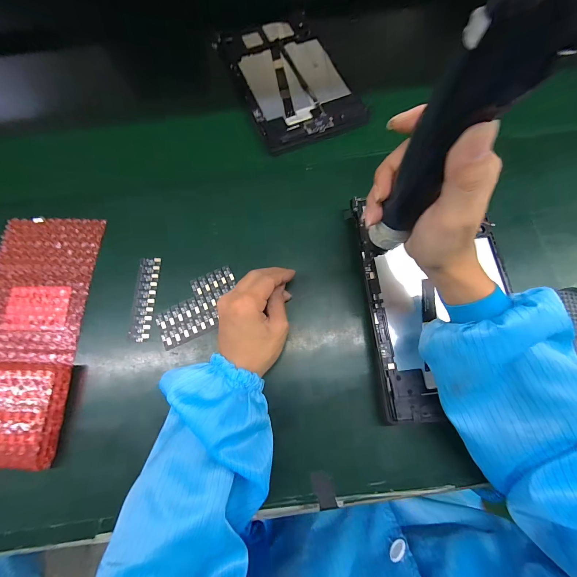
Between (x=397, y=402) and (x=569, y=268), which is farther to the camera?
(x=569, y=268)

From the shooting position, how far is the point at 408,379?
285mm

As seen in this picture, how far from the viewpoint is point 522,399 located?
8.62 inches

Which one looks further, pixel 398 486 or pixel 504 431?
pixel 398 486

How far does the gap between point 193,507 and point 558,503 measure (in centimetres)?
27.6

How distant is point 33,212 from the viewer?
148.8 centimetres

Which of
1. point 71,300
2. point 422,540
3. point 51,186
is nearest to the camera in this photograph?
point 422,540

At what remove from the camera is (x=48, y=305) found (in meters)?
0.335

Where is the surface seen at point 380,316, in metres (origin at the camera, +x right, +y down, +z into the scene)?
(0.097, 0.030, 0.306)

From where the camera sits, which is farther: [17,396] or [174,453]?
[17,396]

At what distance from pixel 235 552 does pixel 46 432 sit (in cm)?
21.1

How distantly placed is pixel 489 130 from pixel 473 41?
0.040m

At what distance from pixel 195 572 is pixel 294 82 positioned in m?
0.566

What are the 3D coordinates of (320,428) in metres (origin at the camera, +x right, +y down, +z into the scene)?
(0.033, 0.146, 0.302)

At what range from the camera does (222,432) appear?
0.778ft

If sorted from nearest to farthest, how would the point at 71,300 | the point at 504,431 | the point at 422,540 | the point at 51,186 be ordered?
the point at 504,431
the point at 422,540
the point at 71,300
the point at 51,186

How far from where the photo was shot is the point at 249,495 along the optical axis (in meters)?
0.280

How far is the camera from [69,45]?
43.85 inches

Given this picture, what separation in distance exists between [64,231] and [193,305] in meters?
0.195

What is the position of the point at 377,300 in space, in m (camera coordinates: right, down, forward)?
(0.094, 0.013, 0.309)

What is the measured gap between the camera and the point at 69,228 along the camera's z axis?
0.365 metres

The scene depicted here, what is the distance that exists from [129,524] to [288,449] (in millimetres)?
145

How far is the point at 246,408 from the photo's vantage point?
10.05 inches
